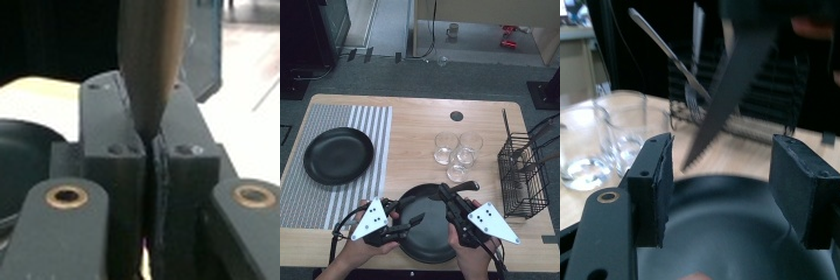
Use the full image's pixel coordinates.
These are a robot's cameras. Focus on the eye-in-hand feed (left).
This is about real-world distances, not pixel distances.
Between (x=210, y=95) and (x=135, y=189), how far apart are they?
7.155 ft

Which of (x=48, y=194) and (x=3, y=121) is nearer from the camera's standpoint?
(x=48, y=194)

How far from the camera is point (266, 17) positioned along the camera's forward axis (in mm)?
3634

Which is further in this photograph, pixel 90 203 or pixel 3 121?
pixel 3 121

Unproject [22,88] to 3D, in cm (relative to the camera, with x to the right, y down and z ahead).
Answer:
(-16.8, -7.3, 71.2)

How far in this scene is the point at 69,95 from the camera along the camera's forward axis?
678 millimetres

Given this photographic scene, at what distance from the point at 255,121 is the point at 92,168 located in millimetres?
524

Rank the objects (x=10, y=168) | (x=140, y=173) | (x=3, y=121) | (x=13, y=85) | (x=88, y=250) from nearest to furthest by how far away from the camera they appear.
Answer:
(x=88, y=250) → (x=140, y=173) → (x=10, y=168) → (x=3, y=121) → (x=13, y=85)

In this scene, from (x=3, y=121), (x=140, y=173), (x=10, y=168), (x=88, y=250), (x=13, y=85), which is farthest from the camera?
(x=13, y=85)

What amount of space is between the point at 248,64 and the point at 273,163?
91.45 inches

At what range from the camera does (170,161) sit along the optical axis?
0.078 m

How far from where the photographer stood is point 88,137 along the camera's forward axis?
0.082 m

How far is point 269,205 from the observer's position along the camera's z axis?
0.243 feet

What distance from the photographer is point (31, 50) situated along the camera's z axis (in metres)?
1.623

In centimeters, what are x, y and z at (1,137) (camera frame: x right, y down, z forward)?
(-14.7, -0.2, 53.2)

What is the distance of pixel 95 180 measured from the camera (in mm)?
79

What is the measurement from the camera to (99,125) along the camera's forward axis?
8.6 centimetres

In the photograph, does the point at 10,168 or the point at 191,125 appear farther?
the point at 10,168

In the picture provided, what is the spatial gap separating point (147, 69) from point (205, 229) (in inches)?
1.02

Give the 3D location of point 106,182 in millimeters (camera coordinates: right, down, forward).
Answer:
(-5, 6, 80)

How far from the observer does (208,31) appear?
209.1cm

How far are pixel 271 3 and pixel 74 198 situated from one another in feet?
13.797
